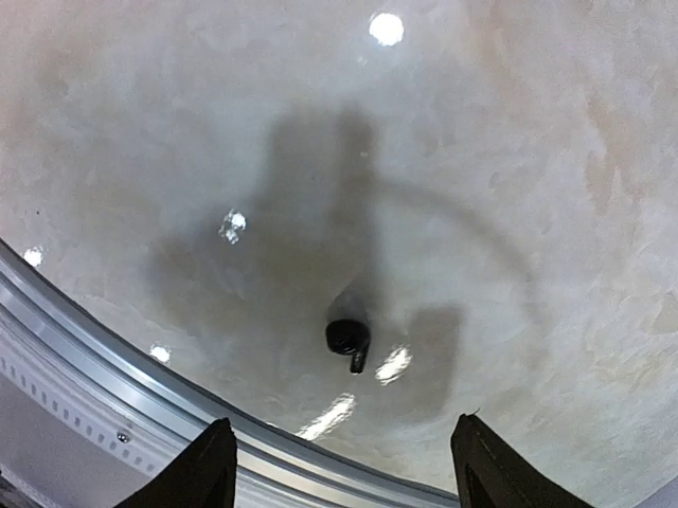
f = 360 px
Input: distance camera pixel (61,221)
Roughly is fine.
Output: About 137 millimetres
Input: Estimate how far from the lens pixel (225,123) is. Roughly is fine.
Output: About 119 millimetres
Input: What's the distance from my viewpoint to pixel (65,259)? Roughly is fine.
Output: About 146 millimetres
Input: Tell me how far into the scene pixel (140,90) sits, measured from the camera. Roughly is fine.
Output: About 113 millimetres
